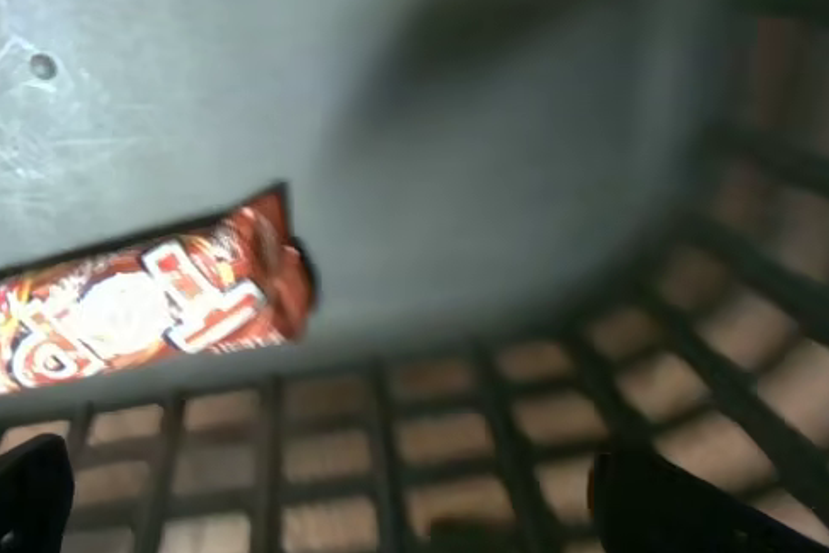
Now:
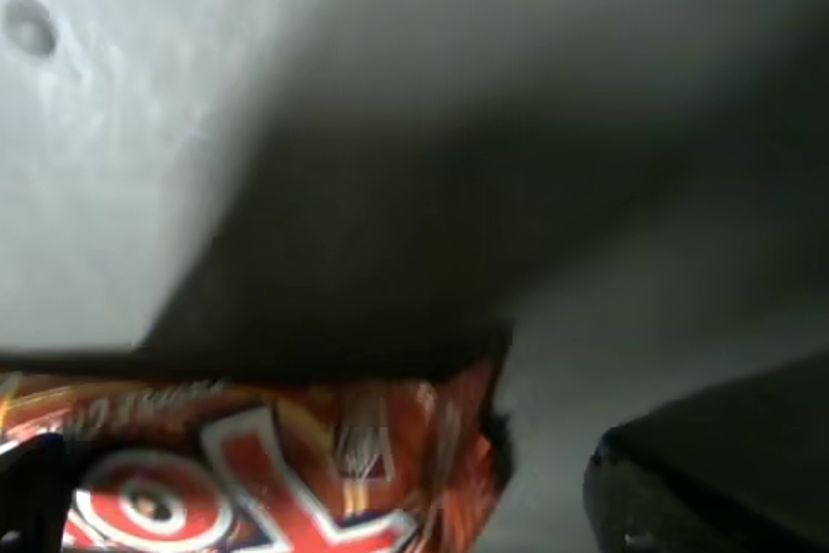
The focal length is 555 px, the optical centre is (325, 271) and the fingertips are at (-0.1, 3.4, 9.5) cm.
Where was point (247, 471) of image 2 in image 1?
[171, 273]
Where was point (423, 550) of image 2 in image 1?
[273, 312]
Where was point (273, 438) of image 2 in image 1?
[181, 250]
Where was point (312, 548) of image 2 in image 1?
[212, 315]
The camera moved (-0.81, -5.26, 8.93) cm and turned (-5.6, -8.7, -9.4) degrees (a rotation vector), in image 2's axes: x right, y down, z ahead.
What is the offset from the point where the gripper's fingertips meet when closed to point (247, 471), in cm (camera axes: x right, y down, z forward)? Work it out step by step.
Match in image 1: (171, 273)
Lens distortion: small
Without the rotation = (171, 273) rotated by (5.6, 8.7, 9.4) degrees = (264, 202)
Parallax in y = 202 - 471 = -269 px
Pixels from centre = 202 - 271 = -69 px
Depth = (focal length * move down - pixels from centre * move ahead) / parallax = (555 * (-5.26) - (-69) * 8.93) / (-269) = (-2919.3 - (-616.17)) / (-269) = -2303.13 / (-269) = 8.6 cm
Right of the camera = (x - centre x) * depth / focal length = (247 - 325) * 8.6 / 555 = -1.2 cm
Down from the camera = (y - centre y) * depth / focal length = (471 - 271) * 8.6 / 555 = 3.1 cm
From the fingertips = (right, down, depth) - fingertips = (-1.2, 3.1, 8.6) - (-0.1, 3.4, 9.5) = (-1.1, -0.3, -0.9) cm
Is that point where the fingertips would close? yes
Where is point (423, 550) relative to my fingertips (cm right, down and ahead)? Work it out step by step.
Match in image 1: (273, 312)
Lens distortion: small
Without the rotation = (273, 312) rotated by (5.6, 8.7, 9.4) degrees = (356, 256)
Parallax in y = 256 - 550 = -294 px
Pixels from centre = 256 - 271 = -15 px
Depth = (focal length * move down - pixels from centre * move ahead) / parallax = (555 * (-5.26) - (-15) * 8.93) / (-294) = (-2919.3 - (-133.95)) / (-294) = -2785.35 / (-294) = 9.5 cm
Right of the camera = (x - centre x) * depth / focal length = (423 - 325) * 9.5 / 555 = 1.7 cm
Down from the camera = (y - centre y) * depth / focal length = (550 - 271) * 9.5 / 555 = 4.8 cm
From the fingertips = (right, down, depth) - fingertips = (1.7, 4.8, 9.5) - (-0.1, 3.4, 9.5) = (1.8, 1.4, 0.0) cm
Is that point where the fingertips would close? maybe
